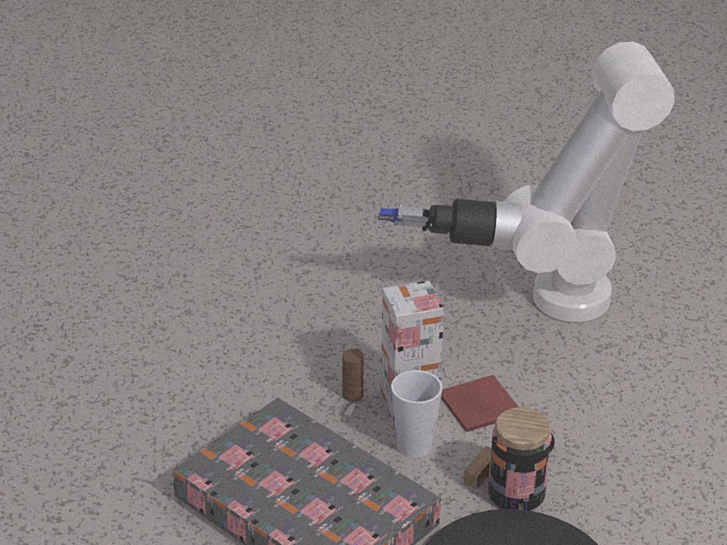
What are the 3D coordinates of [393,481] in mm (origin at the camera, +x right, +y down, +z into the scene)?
(41, 283, 2129)

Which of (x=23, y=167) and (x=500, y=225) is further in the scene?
(x=23, y=167)

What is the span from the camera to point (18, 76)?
3.12 m

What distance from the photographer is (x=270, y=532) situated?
6.727 ft

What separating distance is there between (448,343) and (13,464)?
27.01 inches

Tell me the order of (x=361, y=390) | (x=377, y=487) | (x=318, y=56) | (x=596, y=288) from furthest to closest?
(x=318, y=56), (x=596, y=288), (x=361, y=390), (x=377, y=487)

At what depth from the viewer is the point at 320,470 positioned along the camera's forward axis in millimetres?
2145

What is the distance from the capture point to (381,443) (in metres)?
2.27

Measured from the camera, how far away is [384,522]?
81.35 inches

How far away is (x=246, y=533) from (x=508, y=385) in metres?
0.50

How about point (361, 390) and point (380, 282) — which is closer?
point (361, 390)

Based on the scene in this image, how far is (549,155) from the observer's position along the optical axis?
2902 millimetres

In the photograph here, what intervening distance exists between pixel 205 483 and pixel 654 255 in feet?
3.06

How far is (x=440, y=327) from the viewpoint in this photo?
7.296ft

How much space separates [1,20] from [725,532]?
6.370 feet

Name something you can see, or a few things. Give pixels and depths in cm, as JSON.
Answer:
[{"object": "jar", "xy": [520, 459], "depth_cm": 209.0}, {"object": "box", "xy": [302, 486], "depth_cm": 212.0}]

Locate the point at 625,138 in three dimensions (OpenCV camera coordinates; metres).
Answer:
(0.387, -0.199, 2.326)

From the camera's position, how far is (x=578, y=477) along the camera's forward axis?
2212 millimetres
